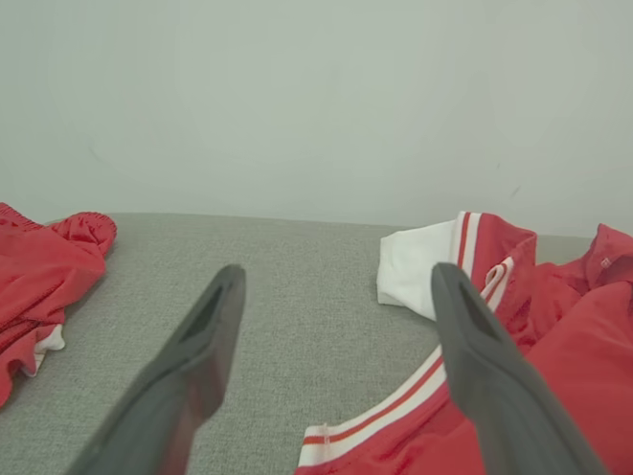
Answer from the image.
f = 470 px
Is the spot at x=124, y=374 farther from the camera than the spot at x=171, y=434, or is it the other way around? the spot at x=124, y=374
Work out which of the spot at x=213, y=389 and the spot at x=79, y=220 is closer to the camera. the spot at x=213, y=389
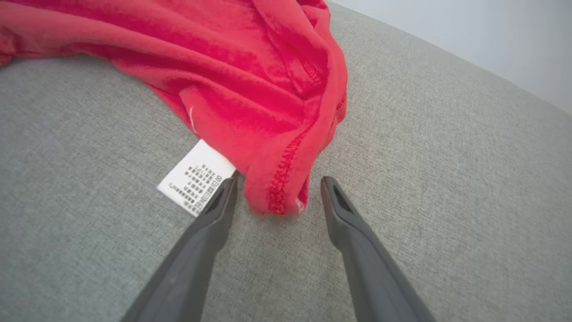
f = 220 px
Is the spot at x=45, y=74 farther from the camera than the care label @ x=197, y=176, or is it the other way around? the spot at x=45, y=74
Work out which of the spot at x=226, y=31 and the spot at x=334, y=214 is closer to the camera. the spot at x=334, y=214
